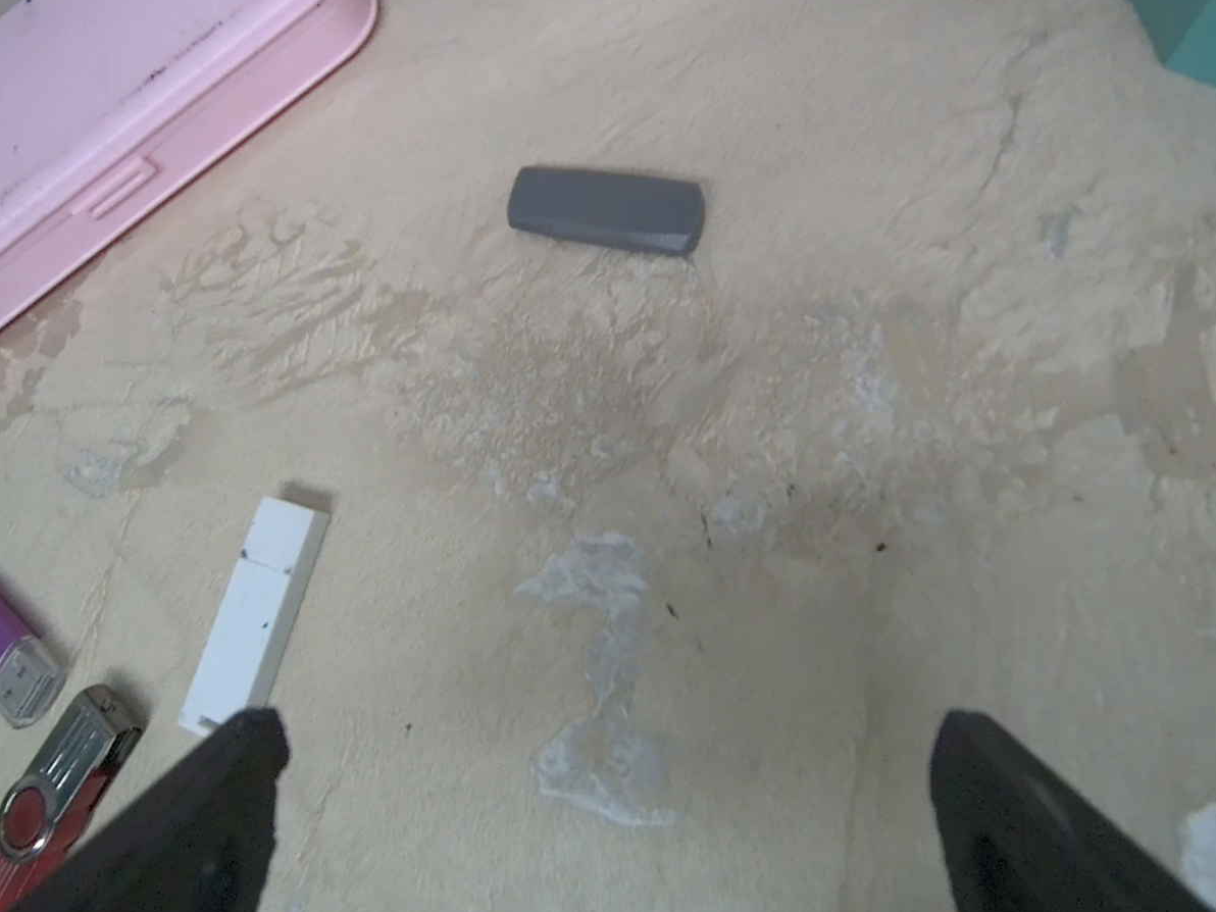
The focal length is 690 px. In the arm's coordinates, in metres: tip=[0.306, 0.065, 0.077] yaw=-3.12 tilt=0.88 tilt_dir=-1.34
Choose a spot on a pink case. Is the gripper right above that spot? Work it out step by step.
Pink case: pixel (214, 3)
Spot straight below the gripper: (682, 725)
Error right in the image ≈ -0.135 m
Error up in the image ≈ 0.192 m
Image right, in the arm's axes = (cos(yaw), sin(yaw)) = (cos(-3.12), sin(-3.12)) = (-1.000, -0.022)
Image up, in the arm's axes = (-sin(yaw), cos(yaw)) = (0.022, -1.000)
Move = error right * image right + error up * image up = -0.135 * (-1.000, -0.022) + 0.192 * (0.022, -1.000) = (0.139, -0.189) m
New position = tip + move = (0.306, 0.065) + (0.139, -0.189) = (0.445, -0.124) m
Distance to move = sqrt(0.139^2 + (-0.189)^2) = 0.235 m
Lined up (within 0.02 m)? 0.235 >= 0.02, so no
